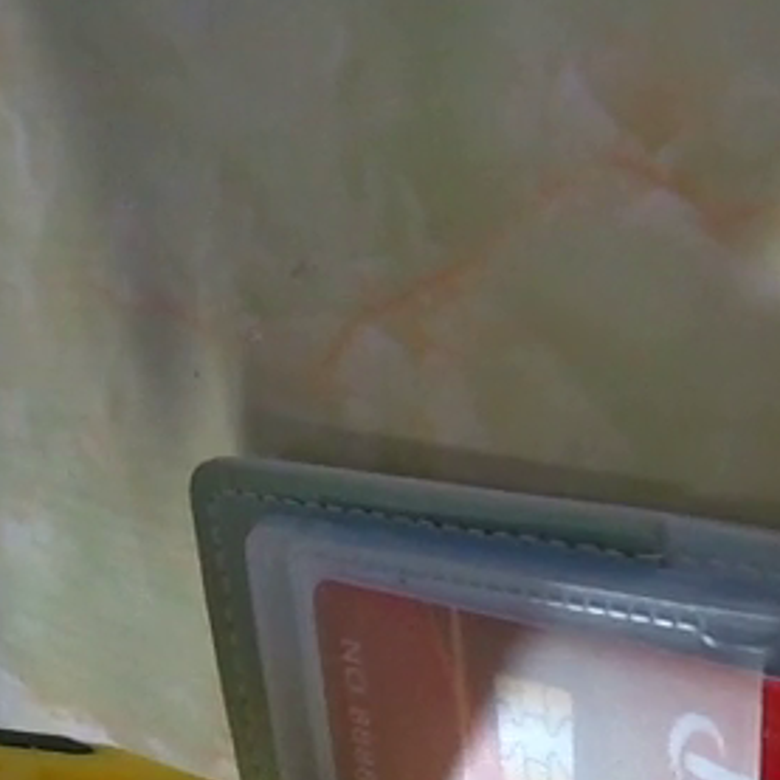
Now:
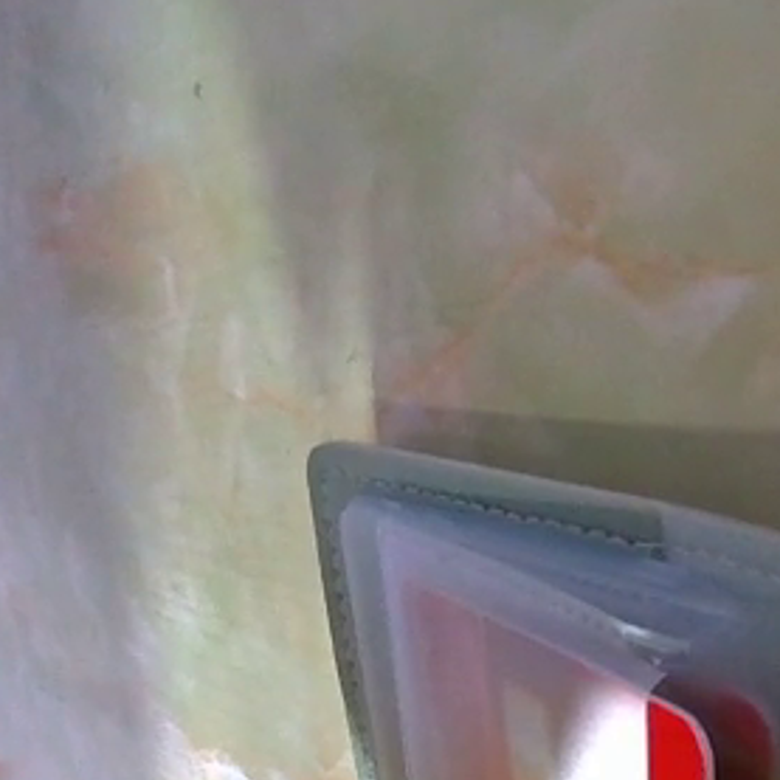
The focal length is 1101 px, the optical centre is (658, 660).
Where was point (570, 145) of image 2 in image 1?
[646, 46]
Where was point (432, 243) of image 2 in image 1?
[429, 144]
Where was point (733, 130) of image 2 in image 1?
out of view
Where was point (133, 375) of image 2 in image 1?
out of view
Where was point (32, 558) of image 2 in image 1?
out of view
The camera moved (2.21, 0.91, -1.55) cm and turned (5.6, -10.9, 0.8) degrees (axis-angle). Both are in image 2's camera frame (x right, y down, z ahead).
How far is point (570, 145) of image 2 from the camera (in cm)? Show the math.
Same point in image 1: (646, 46)
Lens distortion: small
Corrected for the turn = (646, 46) rotated by (-5.6, 10.9, -0.8) degrees = (846, 171)
Shift in x = 846 - 570 = 276 px
Pixels from centre = 846 - 658 = 188 px
Depth = (focal length · move right - pixels from centre · move ahead) / shift = (1101 · 2.21 - 188 · (-1.55)) / 276 = (2433.21 - (-291.4)) / 276 = 2724.61 / 276 = 9.9 cm
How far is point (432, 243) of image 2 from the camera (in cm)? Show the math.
Same point in image 1: (429, 144)
Lens distortion: small
Corrected for the turn = (429, 144) rotated by (-5.6, 10.9, -0.8) degrees = (640, 281)
Shift in x = 640 - 432 = 208 px
Pixels from centre = 640 - 658 = -18 px
Depth = (focal length · move right - pixels from centre · move ahead) / shift = (1101 · 2.21 - (-18) · (-1.55)) / 208 = (2433.21 - 27.9) / 208 = 2405.31 / 208 = 11.6 cm
